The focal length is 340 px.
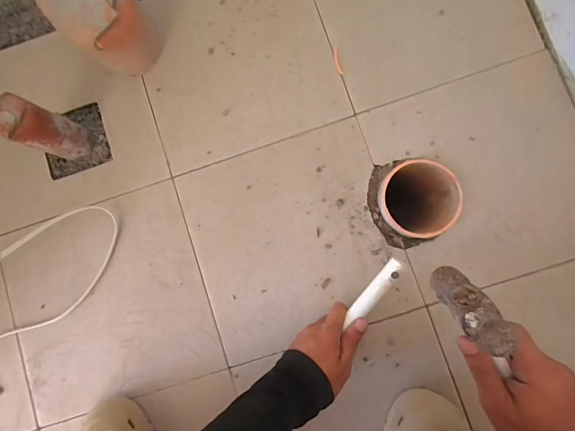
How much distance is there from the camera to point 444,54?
51.2 cm

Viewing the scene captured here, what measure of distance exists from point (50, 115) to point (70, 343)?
0.34 metres

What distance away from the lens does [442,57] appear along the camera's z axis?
512 mm

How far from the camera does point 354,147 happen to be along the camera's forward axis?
0.51 meters

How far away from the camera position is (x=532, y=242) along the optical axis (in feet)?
1.61

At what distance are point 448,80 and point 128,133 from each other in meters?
0.50

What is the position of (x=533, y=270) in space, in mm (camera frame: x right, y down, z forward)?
(346, 78, 487)

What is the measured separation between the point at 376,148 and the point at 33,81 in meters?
0.60

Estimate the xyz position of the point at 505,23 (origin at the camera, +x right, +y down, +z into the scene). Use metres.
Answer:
(0.321, -0.285, 0.502)

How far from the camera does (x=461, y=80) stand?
51.0 cm

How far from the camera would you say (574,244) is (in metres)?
0.49

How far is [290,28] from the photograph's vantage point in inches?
20.53

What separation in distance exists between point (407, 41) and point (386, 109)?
0.11 metres

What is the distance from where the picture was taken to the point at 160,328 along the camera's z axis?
502 mm

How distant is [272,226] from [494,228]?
1.047ft

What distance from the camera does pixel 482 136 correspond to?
1.645ft

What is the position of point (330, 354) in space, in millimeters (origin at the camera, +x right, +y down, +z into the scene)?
(50, 165, 404)

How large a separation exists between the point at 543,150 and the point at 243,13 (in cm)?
49.4
